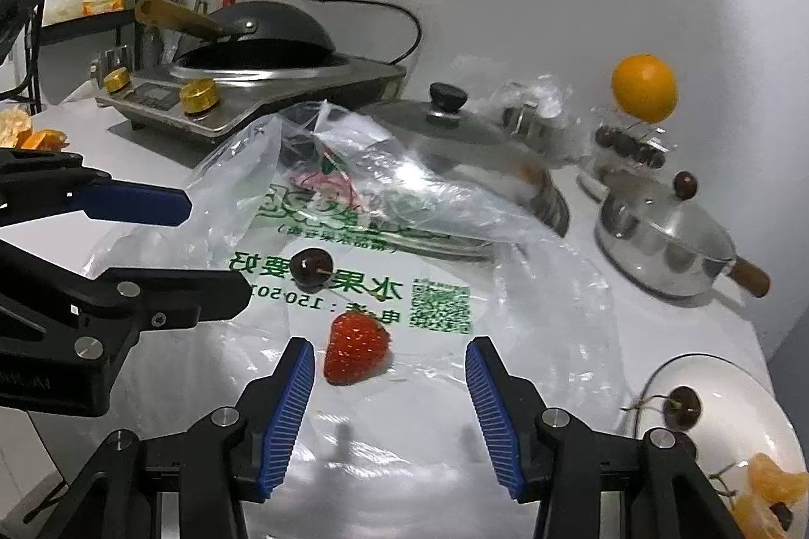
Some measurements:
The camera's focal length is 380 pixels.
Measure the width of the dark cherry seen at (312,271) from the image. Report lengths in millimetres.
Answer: 28 millimetres, roughly.
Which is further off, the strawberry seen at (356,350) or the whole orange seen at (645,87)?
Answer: The whole orange is more distant.
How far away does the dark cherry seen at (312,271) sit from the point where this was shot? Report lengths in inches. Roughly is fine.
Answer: Maybe 9 inches.
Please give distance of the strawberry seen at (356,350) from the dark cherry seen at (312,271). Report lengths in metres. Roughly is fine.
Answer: approx 0.07 metres
